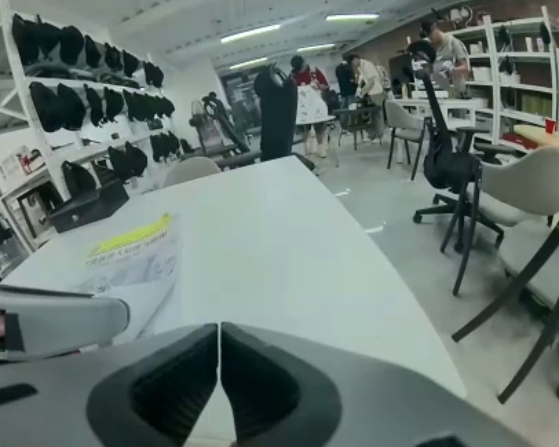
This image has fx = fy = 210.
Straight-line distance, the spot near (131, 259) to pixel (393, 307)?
approximately 11.5 inches
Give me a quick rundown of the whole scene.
A gripper is at the near edge of a white table in a bright workshop or lab-type room, with a printed sheet or packet on the left side of the table. Racks with rows of black items line the left wall, and chairs and more shelves are on the right. A few people are standing around tables at the back under strip lights.
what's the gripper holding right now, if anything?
Nothing, the jaws look empty
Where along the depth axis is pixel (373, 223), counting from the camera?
approximately 65.9 inches
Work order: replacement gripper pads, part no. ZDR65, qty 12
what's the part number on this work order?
ZDR65
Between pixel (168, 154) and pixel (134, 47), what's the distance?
approximately 96.0 inches
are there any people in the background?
Yes, several
